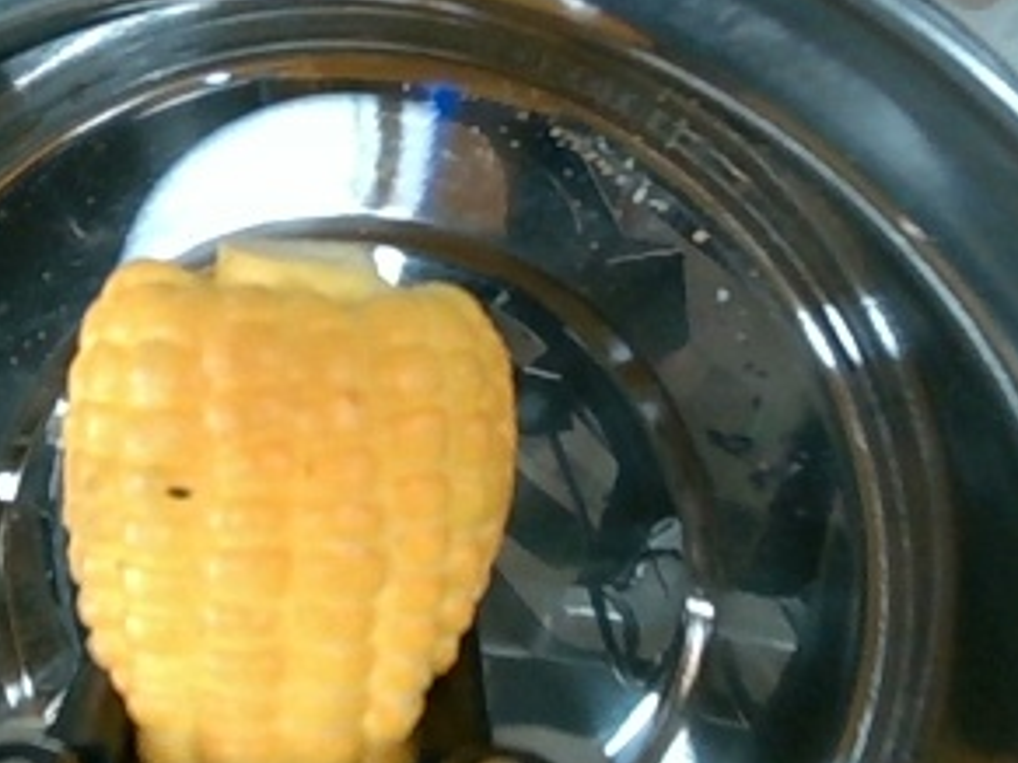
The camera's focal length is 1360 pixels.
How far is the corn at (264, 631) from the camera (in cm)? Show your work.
Real size ≈ 3.6 cm
Edges: (89, 631), (463, 631)
Size in the image = 463 - 89 = 374 px
Distance from the camera = focal length · real size / size in the image = 1360 · 3.6 / 374 = 13.1 cm
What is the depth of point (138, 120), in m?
0.210
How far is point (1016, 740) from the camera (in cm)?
18.4
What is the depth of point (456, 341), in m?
0.134
